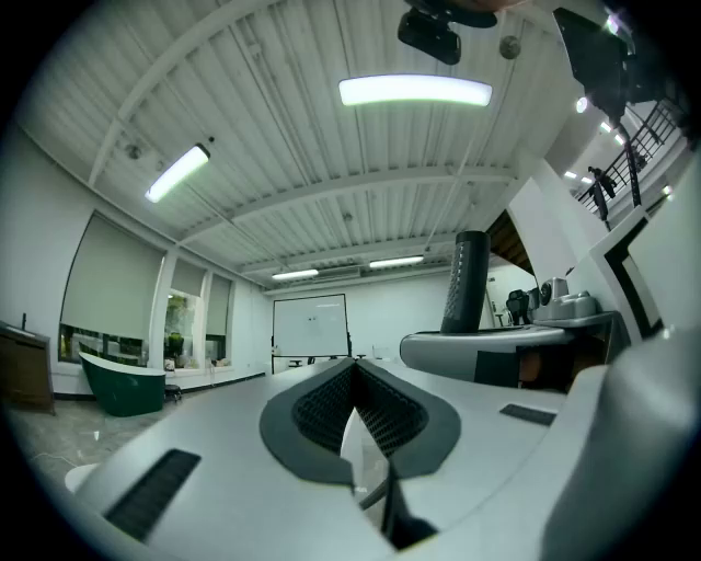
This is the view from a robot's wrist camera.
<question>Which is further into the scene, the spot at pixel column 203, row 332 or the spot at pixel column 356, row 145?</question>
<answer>the spot at pixel column 203, row 332</answer>
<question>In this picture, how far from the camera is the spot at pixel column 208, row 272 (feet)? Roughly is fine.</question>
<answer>about 10 ft</answer>
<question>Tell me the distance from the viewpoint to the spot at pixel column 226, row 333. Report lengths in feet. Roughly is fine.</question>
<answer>about 11 ft</answer>
